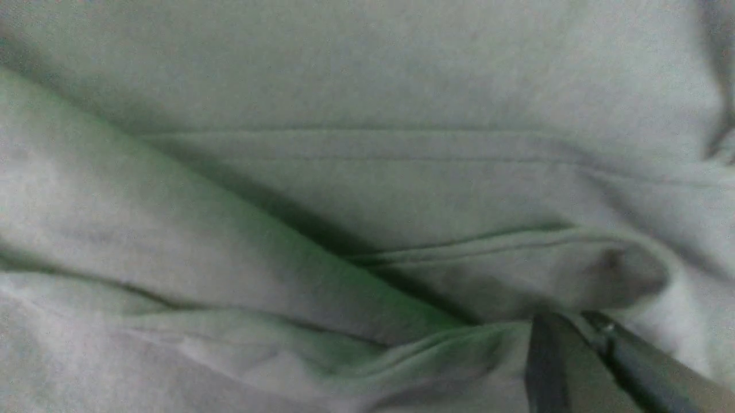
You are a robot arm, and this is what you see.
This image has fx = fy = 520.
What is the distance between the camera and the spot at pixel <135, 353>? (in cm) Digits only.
14.3
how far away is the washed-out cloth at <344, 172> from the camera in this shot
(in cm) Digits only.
14.0
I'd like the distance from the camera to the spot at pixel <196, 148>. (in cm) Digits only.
14.0
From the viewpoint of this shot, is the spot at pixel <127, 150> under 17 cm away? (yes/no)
yes
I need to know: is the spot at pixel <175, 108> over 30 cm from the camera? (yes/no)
no
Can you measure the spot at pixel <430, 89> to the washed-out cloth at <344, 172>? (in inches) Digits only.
1.3
